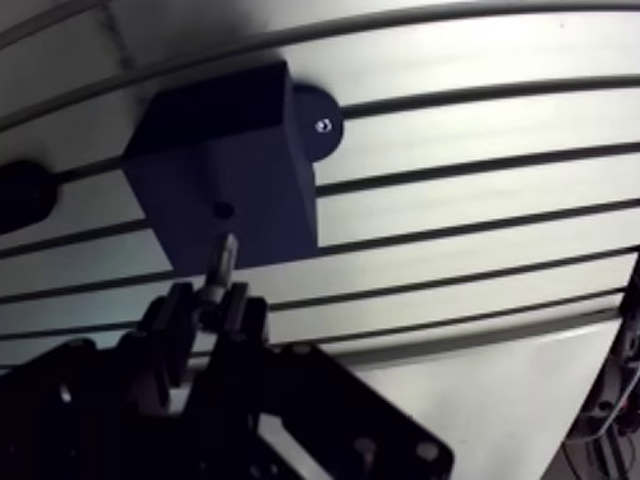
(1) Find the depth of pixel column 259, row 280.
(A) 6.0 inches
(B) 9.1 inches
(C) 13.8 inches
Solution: C
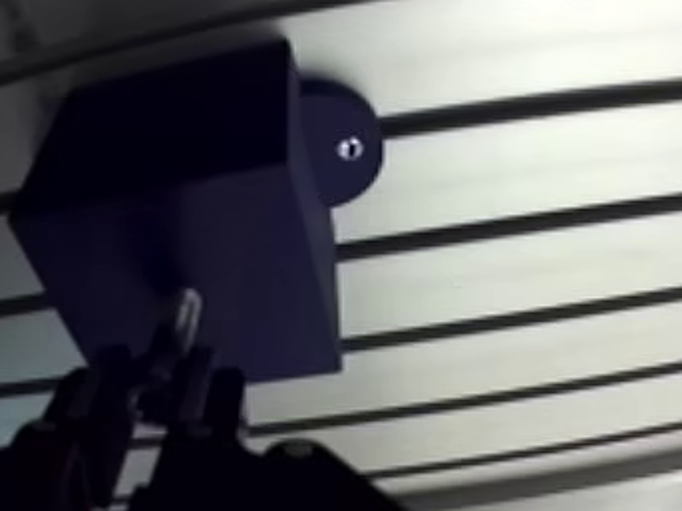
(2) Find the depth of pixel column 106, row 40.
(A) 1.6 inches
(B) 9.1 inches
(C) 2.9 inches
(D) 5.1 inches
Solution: B
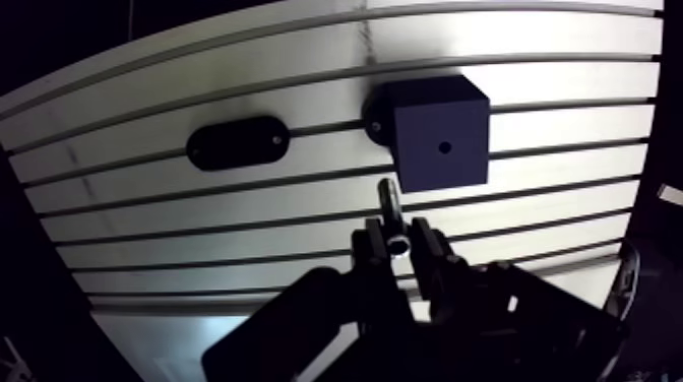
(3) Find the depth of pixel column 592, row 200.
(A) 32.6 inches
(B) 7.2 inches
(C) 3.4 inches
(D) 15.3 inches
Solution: D
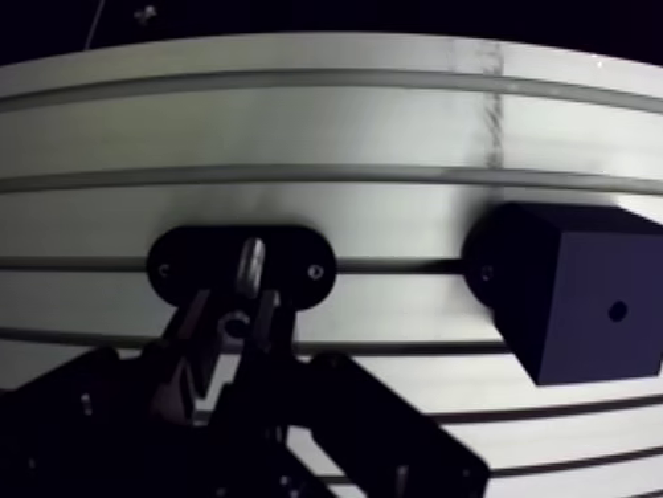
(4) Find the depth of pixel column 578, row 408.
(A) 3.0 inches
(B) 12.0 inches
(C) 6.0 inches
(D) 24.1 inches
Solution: B
